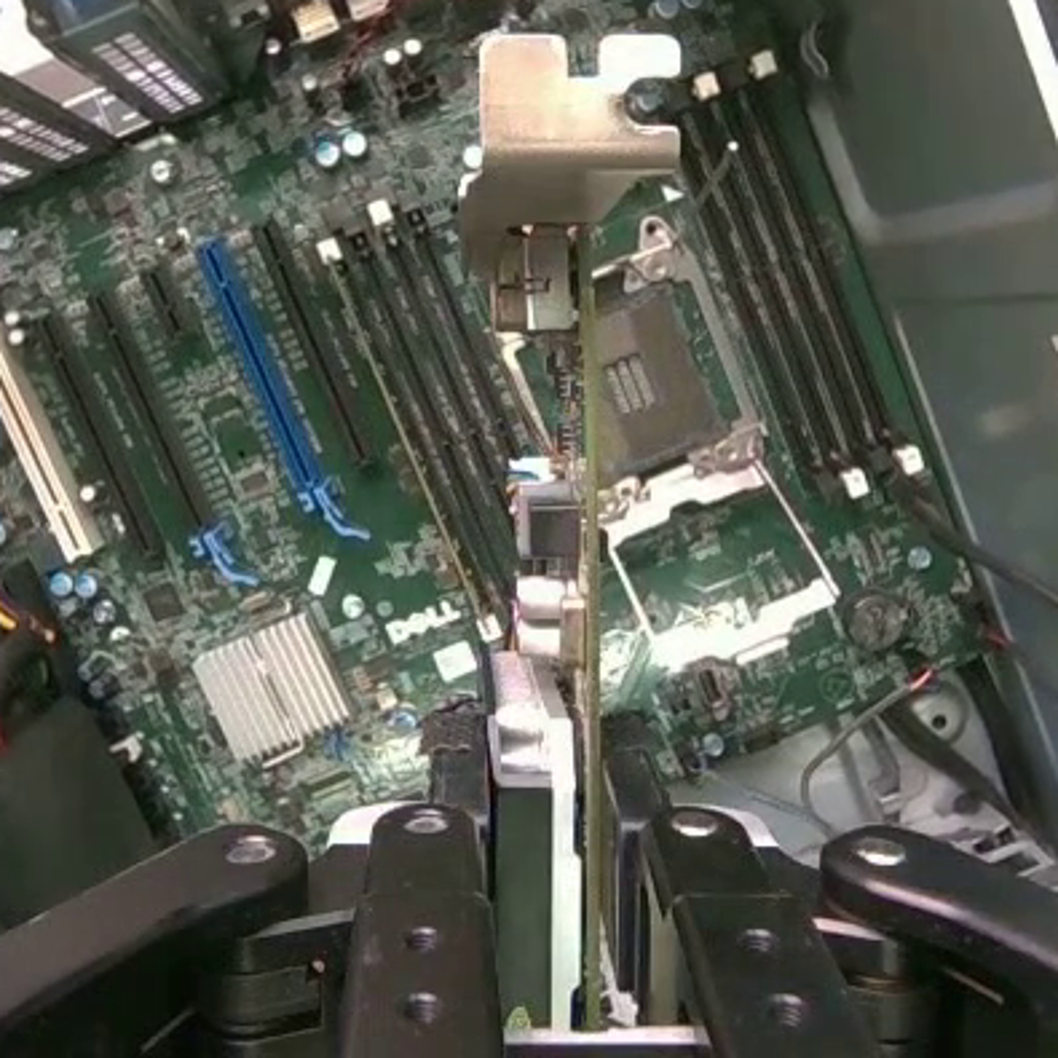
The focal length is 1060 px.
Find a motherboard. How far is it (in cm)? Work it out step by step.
Pixel: (231, 395)
Endpoints: (43, 581), (845, 229)
Size in pixels = √((845 − 43)² + (581 − 229)²) = 876 px
Actual size ≈ 30.7 cm
Depth = focal length × actual size ÷ size in pixels = 1060 × 30.7 ÷ 876 = 37.1 cm
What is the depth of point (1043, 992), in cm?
8.7
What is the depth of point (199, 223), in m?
0.36
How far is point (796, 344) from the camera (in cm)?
36.9
